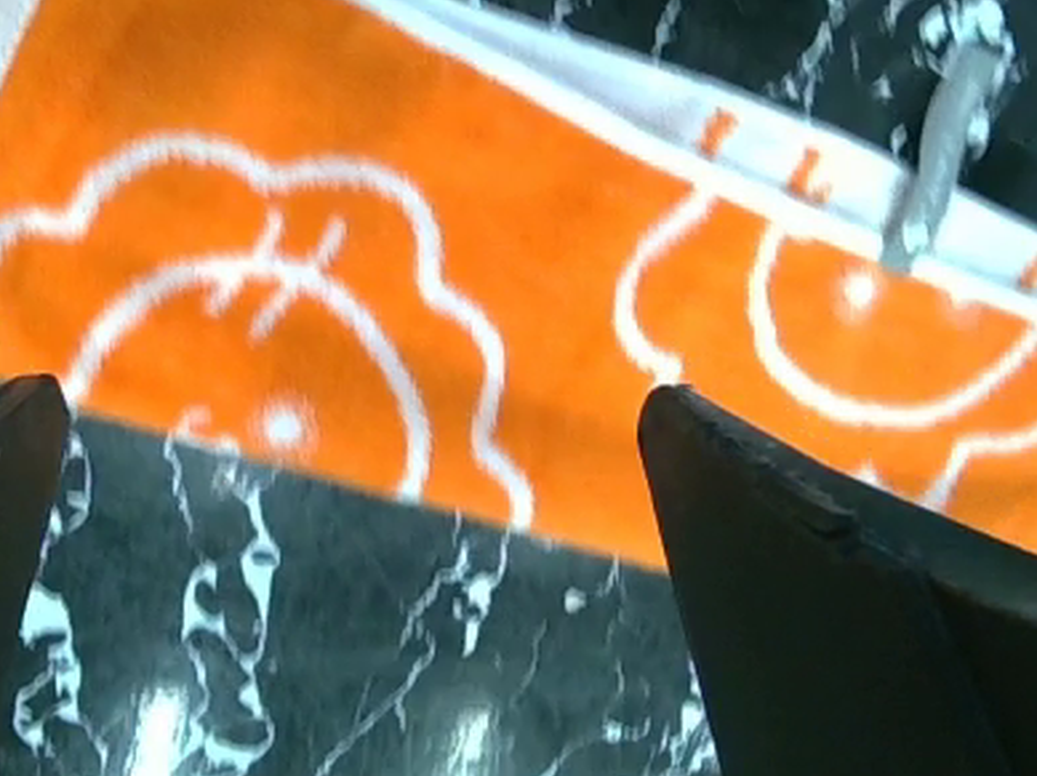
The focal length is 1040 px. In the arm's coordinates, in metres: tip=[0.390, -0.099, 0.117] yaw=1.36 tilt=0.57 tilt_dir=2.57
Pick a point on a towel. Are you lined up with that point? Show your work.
Towel: at (321, 214)
Where the gripper would land: (260, 216)
Gap right in the image ≈ 0.015 m
Gap up in the image ≈ -0.001 m
Image right, in the arm's axes = (cos(yaw), sin(yaw)) = (cos(1.36), sin(1.36)) = (0.209, 0.978)
Image up, in the arm's axes = (-sin(yaw), cos(yaw)) = (-0.978, 0.209)
Move = gap right × image right + gap up × image up = 0.015 × (0.209, 0.978) + (-0.001) × (-0.978, 0.209) = (0.004, 0.014) m
New position = tip + move = (0.390, -0.099) + (0.004, 0.014) = (0.394, -0.085) m
Distance to move = √(0.004² + 0.014²) = 0.015 m
Lined up (within 0.02 m)? 0.015 < 0.02, so yes
